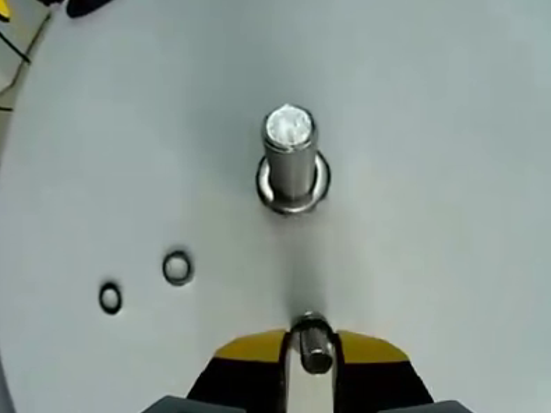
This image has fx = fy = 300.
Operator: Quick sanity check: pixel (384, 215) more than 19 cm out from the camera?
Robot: no
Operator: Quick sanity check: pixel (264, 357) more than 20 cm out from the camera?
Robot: no
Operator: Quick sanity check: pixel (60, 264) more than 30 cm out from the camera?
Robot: no
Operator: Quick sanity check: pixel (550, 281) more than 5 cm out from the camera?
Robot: yes
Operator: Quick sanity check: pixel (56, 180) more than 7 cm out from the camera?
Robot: yes
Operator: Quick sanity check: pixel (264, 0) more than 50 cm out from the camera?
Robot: no
